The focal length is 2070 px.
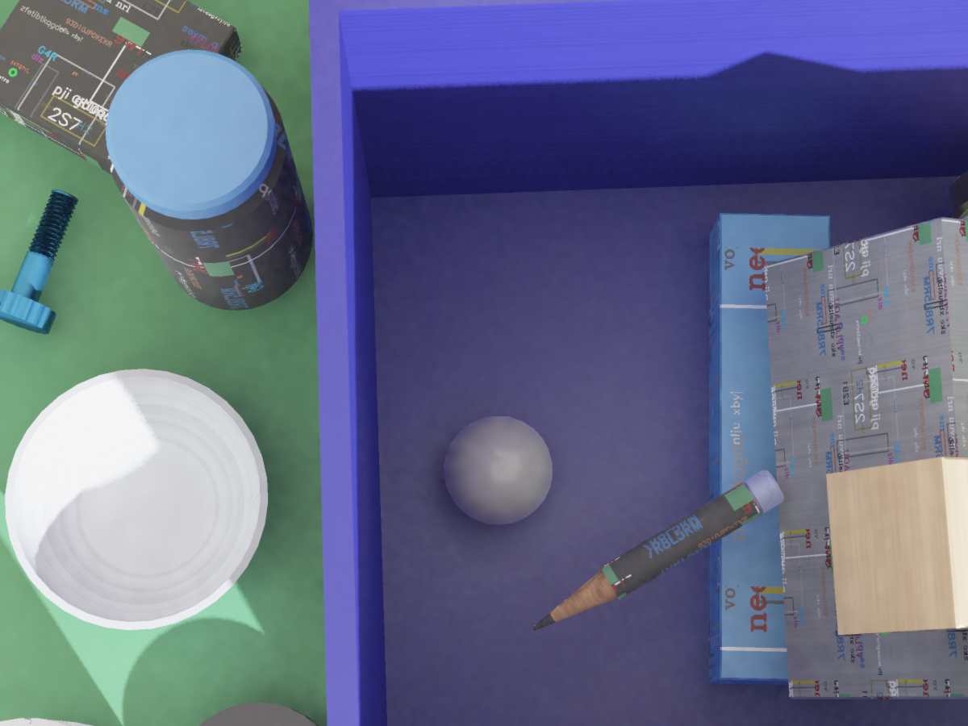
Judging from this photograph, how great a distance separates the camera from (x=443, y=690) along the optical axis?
82.0cm

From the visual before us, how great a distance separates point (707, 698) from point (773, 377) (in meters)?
0.137

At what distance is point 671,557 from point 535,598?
89 mm

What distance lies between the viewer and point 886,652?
717 mm

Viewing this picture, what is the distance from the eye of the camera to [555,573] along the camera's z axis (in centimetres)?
82.9

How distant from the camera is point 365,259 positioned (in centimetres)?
77.4

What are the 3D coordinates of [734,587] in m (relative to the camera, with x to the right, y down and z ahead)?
(0.096, 0.086, 0.790)

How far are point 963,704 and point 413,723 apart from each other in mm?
218

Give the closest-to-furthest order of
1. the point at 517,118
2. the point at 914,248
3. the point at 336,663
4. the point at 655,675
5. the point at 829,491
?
1. the point at 336,663
2. the point at 829,491
3. the point at 914,248
4. the point at 517,118
5. the point at 655,675

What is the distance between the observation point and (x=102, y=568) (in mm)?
825

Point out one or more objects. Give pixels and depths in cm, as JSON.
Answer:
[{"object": "ball", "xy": [498, 470], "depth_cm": 79.4}, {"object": "block", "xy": [900, 546], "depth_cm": 64.2}]

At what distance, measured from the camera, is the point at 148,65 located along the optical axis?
711 millimetres

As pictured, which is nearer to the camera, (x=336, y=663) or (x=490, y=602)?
(x=336, y=663)

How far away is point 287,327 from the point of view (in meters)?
0.851

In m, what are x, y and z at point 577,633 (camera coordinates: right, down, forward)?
(0.037, 0.108, 0.824)

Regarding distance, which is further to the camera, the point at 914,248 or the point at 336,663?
the point at 914,248

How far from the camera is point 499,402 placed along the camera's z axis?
0.842m

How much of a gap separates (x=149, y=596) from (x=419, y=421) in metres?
0.128
